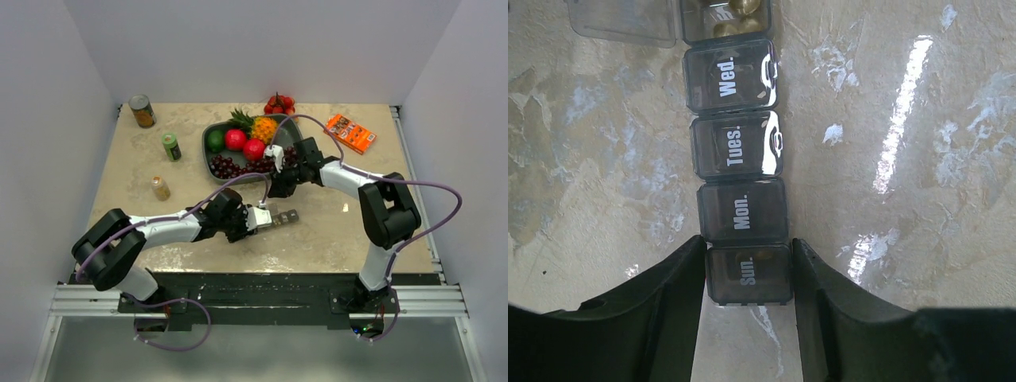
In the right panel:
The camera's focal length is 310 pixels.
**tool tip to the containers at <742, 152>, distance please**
46 mm

